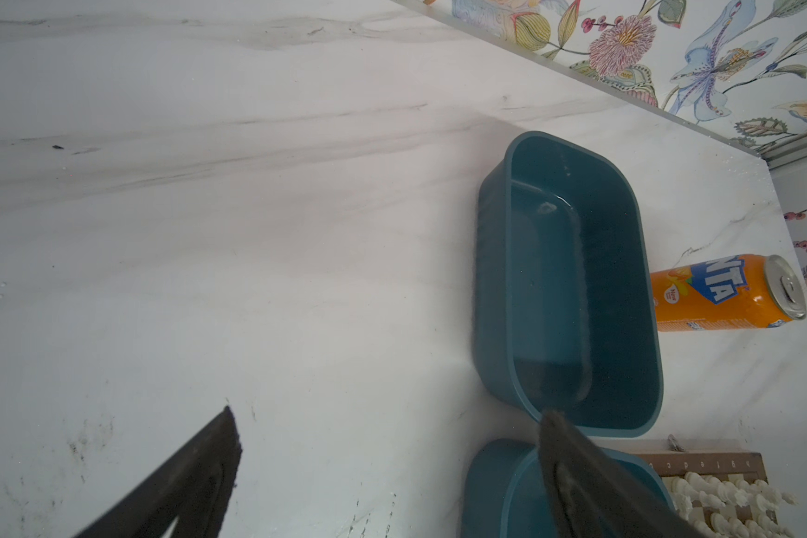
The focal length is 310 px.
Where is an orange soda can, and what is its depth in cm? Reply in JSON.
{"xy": [741, 291], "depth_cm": 28.5}
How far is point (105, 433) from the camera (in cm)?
19.5
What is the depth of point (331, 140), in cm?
29.9
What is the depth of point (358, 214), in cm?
29.0
